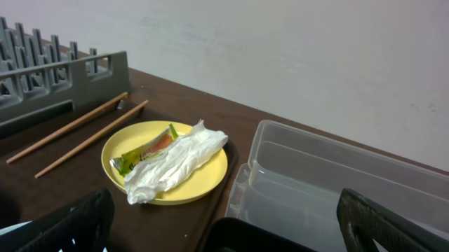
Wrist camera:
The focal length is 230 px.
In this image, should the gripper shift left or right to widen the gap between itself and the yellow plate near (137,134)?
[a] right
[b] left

[a]

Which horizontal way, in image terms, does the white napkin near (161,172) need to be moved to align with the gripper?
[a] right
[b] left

[a]

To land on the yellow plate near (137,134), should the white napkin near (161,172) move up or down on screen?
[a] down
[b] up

[b]

